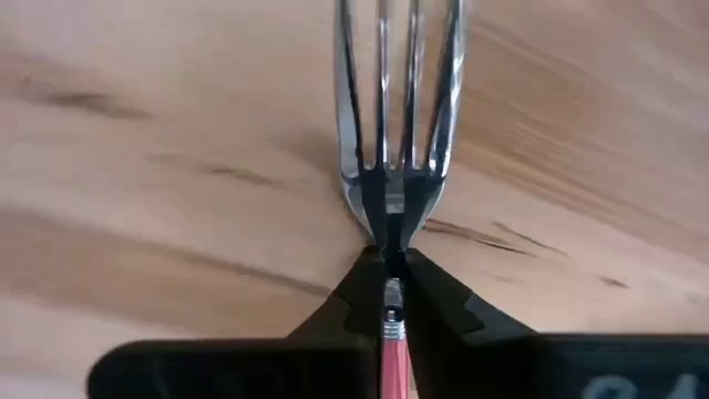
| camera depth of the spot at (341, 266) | 11.5 cm |
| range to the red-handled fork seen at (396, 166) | 9.1 cm |
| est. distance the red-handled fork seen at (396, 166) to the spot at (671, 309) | 11.1 cm |
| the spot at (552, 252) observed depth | 10.9 cm |
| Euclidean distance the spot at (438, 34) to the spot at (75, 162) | 10.0 cm |
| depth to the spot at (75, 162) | 9.8 cm |
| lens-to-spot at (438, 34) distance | 7.7 cm |
